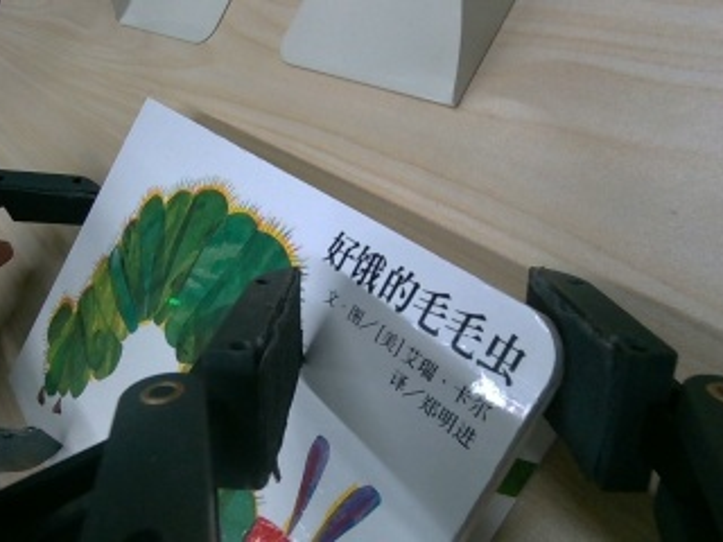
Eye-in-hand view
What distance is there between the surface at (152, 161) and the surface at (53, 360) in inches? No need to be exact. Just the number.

3

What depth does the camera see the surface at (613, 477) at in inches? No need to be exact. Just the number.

3

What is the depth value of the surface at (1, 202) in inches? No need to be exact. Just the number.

8

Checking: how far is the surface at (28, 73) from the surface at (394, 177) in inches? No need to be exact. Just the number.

12

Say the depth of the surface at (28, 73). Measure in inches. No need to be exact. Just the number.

12

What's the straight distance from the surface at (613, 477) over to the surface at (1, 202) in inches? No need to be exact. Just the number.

9

